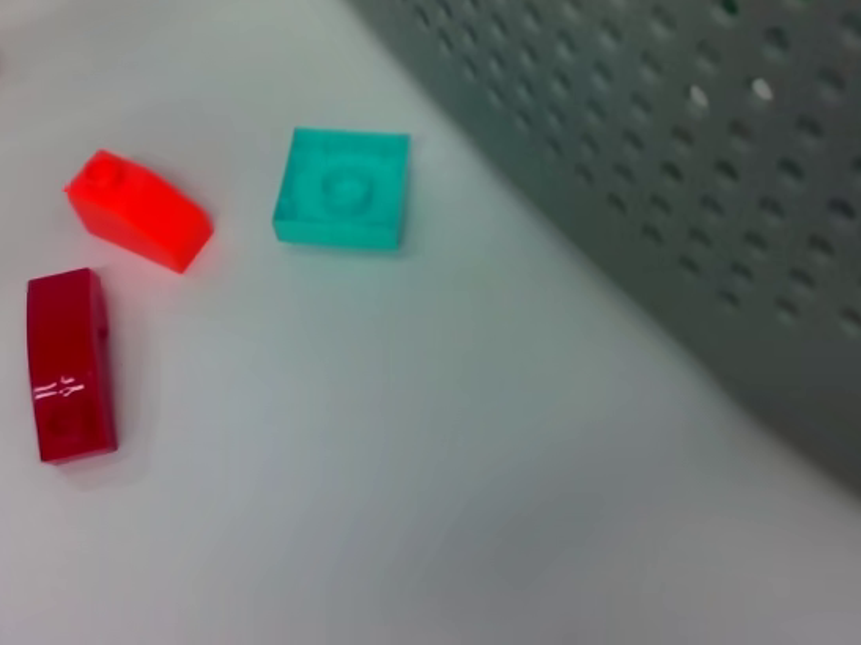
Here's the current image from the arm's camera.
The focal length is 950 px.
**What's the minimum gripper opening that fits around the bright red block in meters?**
0.021 m

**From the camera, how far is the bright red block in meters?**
0.239 m

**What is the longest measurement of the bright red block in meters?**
0.035 m

